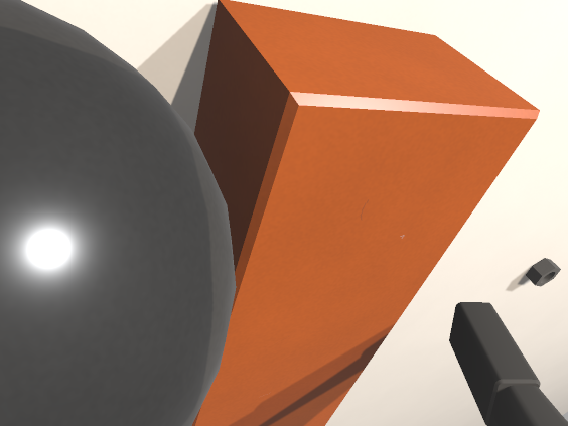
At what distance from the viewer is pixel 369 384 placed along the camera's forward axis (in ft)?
0.805

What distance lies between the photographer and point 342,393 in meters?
0.136

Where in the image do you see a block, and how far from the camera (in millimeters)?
(333, 199), 73 millimeters

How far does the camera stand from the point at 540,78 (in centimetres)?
12.6

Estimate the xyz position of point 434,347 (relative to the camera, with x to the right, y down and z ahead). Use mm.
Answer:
(82, 73, 247)

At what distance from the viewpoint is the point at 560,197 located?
0.598 feet

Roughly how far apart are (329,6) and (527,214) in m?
0.135

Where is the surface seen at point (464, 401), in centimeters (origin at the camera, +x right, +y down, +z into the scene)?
(14.5, 15.1, 36.5)

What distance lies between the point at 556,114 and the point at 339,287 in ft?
0.327

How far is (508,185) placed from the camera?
15.9 cm

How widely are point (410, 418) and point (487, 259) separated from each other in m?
0.189

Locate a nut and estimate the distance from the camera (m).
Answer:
(543,272), 0.217 m

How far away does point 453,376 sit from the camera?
30.1 cm

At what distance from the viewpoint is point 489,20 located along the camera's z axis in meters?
0.104

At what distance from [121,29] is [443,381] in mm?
296

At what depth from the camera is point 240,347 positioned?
0.307ft
